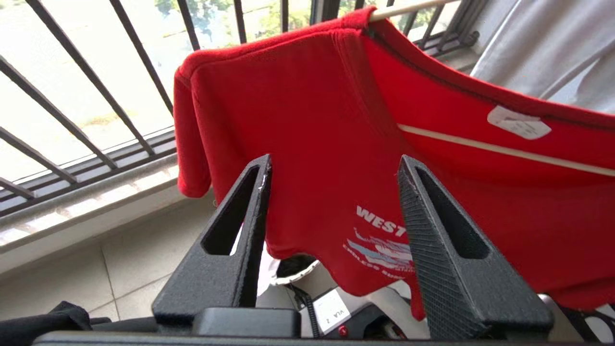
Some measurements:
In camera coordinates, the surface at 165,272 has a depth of 130 centimetres.
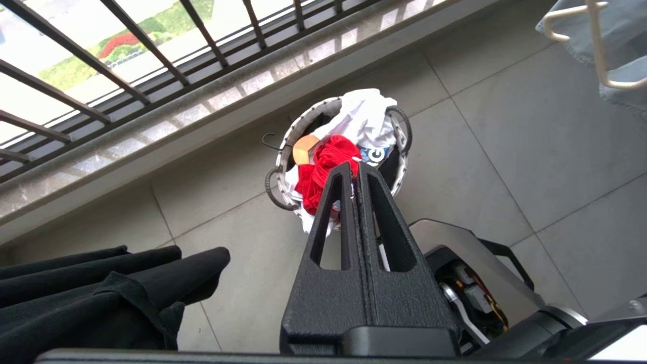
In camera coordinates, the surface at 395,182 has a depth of 93 centimetres.
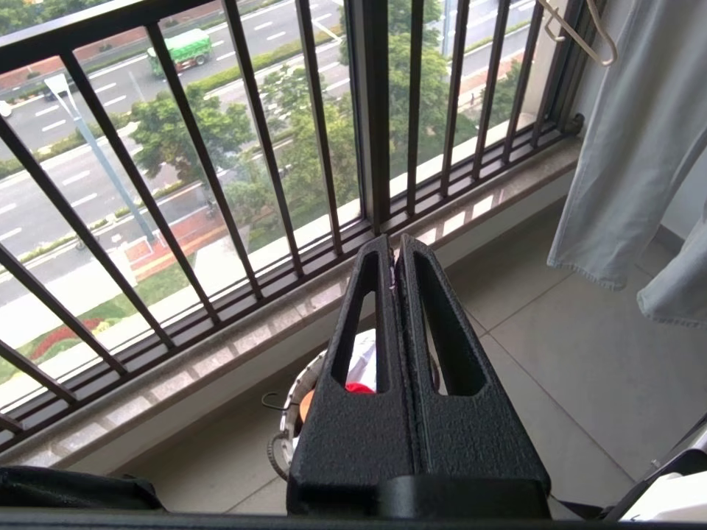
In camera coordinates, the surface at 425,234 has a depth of 143 centimetres.
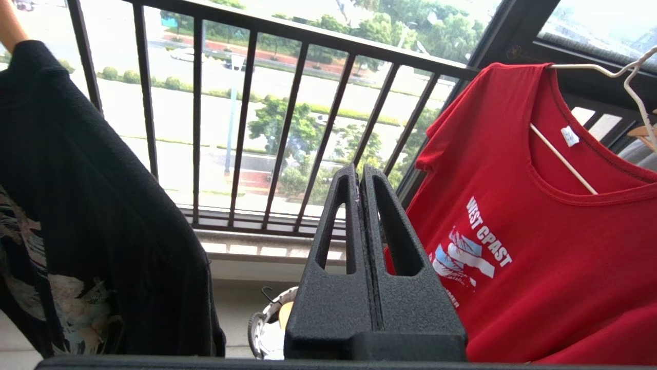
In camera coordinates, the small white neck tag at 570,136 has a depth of 43 centimetres.
